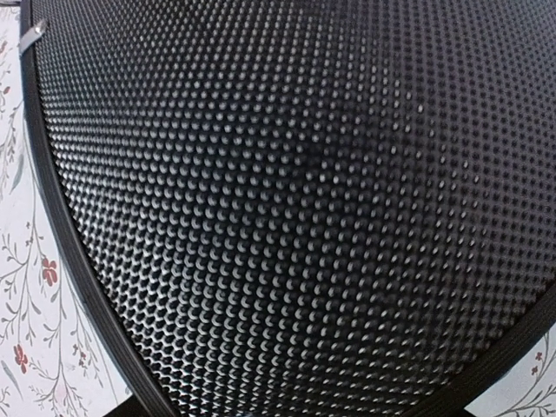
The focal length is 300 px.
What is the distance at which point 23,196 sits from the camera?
13.3 centimetres

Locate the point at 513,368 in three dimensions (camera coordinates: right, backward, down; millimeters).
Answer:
(99, -85, 69)

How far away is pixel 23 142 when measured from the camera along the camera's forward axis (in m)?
0.139

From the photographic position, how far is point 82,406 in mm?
110

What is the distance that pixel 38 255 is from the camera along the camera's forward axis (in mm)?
125

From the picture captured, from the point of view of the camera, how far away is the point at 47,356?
0.382 feet

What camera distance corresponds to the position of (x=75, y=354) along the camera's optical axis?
11.4 centimetres

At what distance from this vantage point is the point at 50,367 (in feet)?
0.378

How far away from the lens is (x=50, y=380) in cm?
11.4

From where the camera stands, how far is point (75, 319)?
11.6 cm
